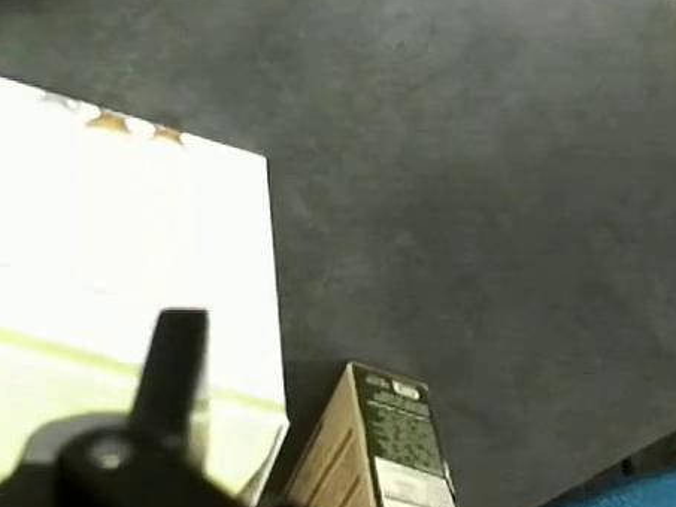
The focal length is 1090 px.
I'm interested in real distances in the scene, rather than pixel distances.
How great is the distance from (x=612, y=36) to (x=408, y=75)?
74 mm

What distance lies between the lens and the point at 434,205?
41.1cm

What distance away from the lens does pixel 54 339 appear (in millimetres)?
245

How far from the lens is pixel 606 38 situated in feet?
1.280

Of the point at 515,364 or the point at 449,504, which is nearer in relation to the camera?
the point at 449,504

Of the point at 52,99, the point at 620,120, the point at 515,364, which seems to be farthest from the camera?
the point at 515,364

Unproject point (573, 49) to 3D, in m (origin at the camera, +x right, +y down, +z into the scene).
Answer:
(0.084, -0.073, 0.391)

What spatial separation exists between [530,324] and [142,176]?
0.567 ft

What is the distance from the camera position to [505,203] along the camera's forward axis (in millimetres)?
413

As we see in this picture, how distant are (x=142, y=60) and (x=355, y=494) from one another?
16.8cm

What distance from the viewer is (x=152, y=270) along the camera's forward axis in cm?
28.9

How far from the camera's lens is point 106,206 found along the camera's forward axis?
0.314 m

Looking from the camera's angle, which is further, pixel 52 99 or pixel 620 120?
pixel 620 120

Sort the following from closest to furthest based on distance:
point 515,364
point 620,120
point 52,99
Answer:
point 52,99 < point 620,120 < point 515,364

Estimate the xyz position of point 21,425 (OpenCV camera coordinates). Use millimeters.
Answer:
(-73, 40, 251)

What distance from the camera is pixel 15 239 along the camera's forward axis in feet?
0.908

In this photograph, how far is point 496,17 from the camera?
38.4 centimetres

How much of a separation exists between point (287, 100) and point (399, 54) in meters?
0.043

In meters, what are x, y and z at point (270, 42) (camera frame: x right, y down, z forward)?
(-0.024, -0.074, 0.380)

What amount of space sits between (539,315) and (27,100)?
0.210 m

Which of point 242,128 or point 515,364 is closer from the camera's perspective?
point 242,128

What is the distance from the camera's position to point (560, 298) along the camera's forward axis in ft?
1.411

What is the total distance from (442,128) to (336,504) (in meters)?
0.141
